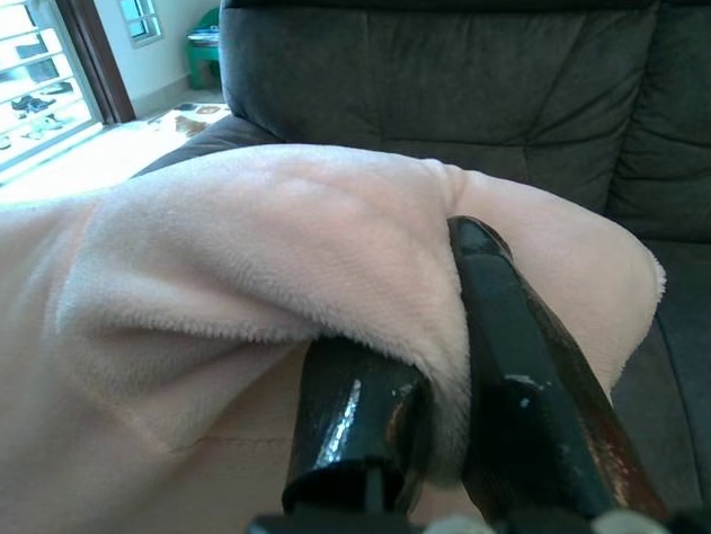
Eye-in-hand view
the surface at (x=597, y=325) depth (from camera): 8.5 cm
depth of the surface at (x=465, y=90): 67.4 cm
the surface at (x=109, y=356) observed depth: 7.3 cm
